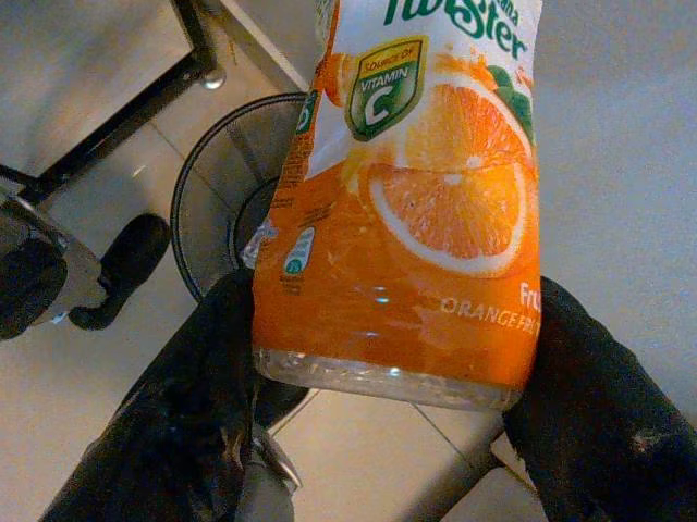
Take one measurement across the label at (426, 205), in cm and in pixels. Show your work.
True span ≈ 5.2 cm
Endpoints: (270, 205), (538, 206)
Span in the image = √((538 - 270)² + (206 - 205)²) = 268 px
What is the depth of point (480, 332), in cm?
6.8
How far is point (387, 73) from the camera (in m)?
0.085
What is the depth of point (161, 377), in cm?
6.5
